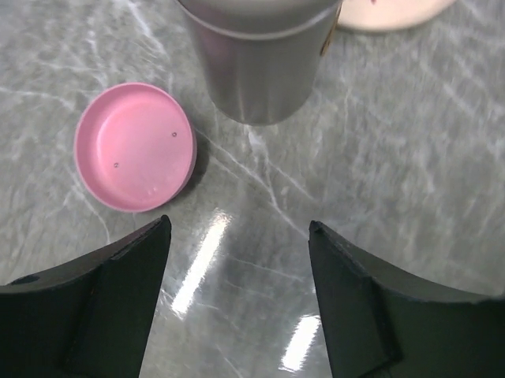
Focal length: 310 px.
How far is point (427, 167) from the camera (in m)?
0.290
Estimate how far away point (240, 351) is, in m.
0.271
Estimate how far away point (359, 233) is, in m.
0.283
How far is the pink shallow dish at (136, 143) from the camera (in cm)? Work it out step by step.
Physical size ≈ 10.8 cm
Edges: (79, 174), (187, 120)
Size in pixels = √((187 − 79)² + (174 − 120)²) = 121 px
Distance from the camera = focal length × physical size ÷ size in pixels = 310 × 10.8 ÷ 121 = 27.7 cm
